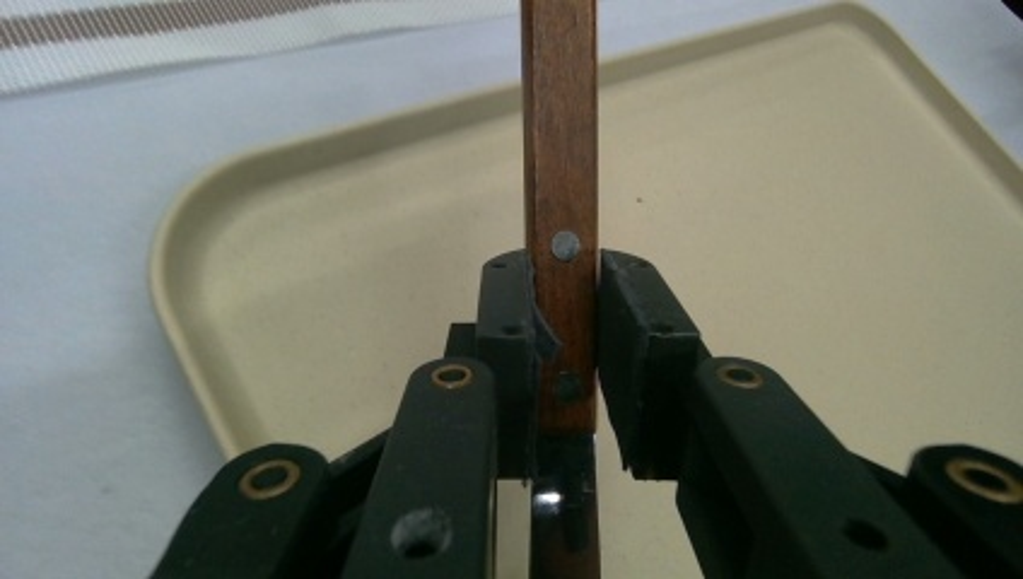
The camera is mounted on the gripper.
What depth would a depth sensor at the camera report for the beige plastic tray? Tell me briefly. Maybe 22.6 cm.
